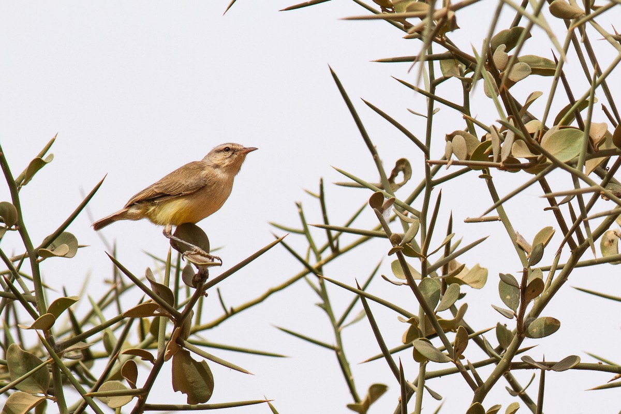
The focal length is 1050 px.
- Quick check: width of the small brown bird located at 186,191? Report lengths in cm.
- Somewhere near 2.9 cm.
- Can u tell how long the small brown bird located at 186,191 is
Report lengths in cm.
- close to 9.1 cm
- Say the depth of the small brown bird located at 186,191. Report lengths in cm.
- Depth: 51.8 cm.
